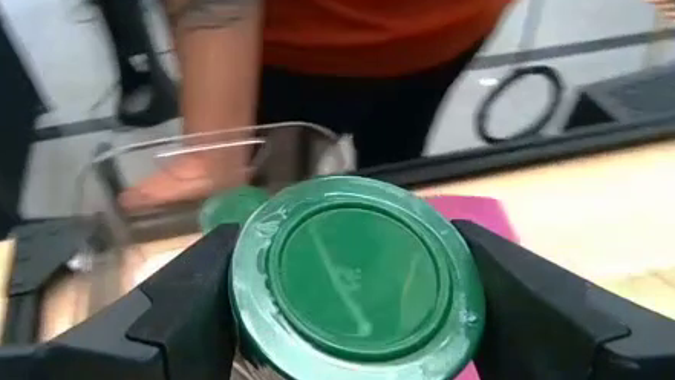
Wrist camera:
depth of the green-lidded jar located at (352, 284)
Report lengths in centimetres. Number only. 8.7
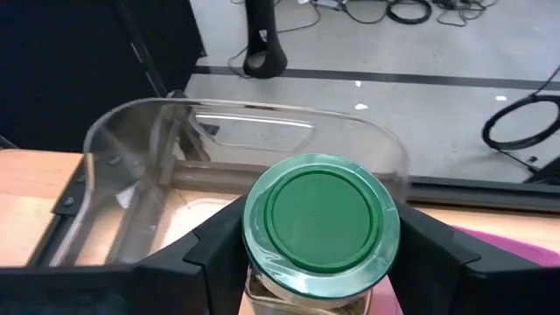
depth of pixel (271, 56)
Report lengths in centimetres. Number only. 157.8
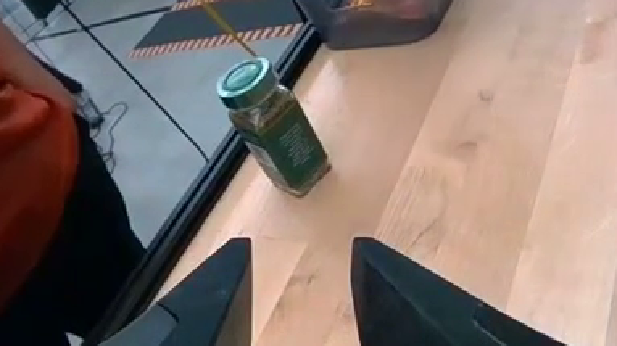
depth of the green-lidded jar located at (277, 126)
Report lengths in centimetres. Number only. 38.6
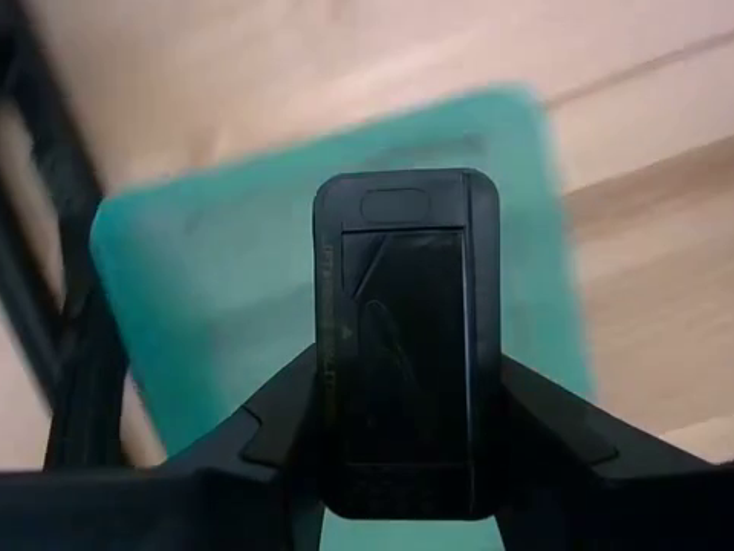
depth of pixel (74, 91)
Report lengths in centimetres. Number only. 26.8
